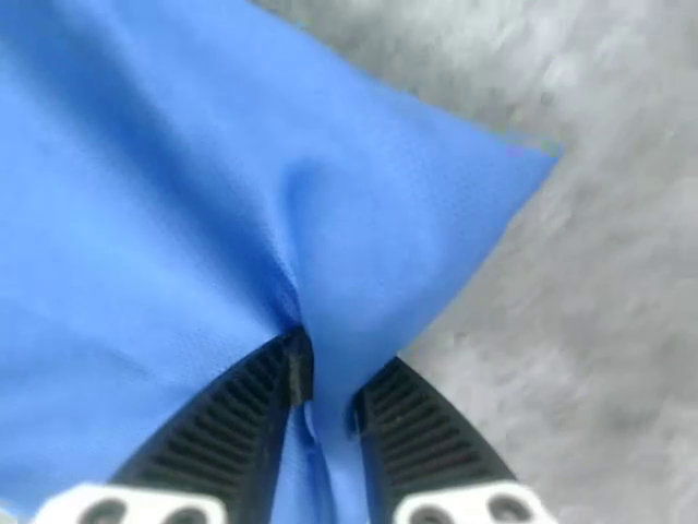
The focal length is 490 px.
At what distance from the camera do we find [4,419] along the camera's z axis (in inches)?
5.85

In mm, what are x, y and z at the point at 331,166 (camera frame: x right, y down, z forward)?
(-8, -25, 128)

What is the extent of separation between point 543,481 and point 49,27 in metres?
0.20

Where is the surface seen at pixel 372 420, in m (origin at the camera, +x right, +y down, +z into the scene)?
(0.002, 0.031, 0.096)

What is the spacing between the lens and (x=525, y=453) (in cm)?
16.4

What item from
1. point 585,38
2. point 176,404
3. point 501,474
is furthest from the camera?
point 176,404

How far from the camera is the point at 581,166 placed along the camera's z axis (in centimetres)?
13.5

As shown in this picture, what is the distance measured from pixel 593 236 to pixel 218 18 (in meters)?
0.12

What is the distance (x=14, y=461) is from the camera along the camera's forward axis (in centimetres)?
15.2

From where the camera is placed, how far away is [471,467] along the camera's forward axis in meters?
0.08

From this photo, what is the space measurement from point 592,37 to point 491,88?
1.09 inches

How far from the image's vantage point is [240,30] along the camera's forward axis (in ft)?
0.38

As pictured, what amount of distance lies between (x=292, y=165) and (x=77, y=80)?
0.06 m

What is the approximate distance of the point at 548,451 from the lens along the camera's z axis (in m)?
0.16

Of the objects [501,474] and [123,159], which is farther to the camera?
[123,159]

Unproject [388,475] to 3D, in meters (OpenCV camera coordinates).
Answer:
(0.005, 0.036, 0.082)

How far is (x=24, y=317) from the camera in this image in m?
0.14

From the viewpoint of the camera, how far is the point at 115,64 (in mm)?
121

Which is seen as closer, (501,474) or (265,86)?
(501,474)

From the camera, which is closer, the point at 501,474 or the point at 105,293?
the point at 501,474

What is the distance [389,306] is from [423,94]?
0.192 ft

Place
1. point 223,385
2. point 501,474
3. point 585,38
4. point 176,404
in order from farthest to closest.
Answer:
point 176,404 → point 585,38 → point 223,385 → point 501,474

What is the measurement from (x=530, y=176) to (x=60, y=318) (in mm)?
137
